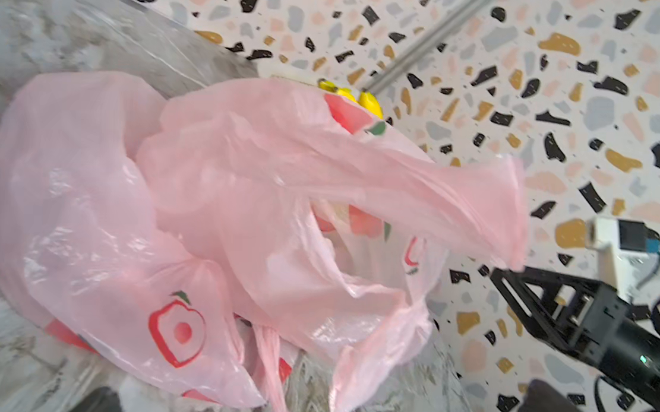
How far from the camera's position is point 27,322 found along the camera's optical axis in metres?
0.293

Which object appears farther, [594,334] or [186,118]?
[594,334]

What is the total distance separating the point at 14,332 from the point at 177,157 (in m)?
0.160

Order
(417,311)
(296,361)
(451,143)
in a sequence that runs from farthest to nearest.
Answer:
(451,143) → (296,361) → (417,311)

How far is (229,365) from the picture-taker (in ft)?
1.173

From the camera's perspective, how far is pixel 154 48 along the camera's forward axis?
527 mm

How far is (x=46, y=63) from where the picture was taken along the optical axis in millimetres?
389

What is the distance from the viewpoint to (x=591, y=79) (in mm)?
752

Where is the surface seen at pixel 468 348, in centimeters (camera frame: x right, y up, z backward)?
(27.9, -26.7, -84.1)

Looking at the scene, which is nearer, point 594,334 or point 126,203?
point 126,203

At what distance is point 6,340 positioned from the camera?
279 mm

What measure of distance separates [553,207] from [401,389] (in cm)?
44.0

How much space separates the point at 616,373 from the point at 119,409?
1.473 feet

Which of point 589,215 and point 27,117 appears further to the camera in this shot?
point 589,215

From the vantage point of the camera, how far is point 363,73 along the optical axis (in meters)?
0.946

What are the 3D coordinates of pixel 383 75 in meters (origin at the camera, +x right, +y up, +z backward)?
(0.130, 0.304, -0.969)

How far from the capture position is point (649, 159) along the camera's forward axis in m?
0.701

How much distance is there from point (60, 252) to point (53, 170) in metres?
0.055

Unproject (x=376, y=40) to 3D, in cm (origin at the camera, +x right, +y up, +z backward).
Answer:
(10.0, 34.3, -85.8)

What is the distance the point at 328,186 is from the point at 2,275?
0.237 m

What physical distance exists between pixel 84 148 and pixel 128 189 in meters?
0.041

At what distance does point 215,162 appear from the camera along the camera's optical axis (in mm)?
303

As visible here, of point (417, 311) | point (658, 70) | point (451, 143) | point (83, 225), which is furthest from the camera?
point (451, 143)
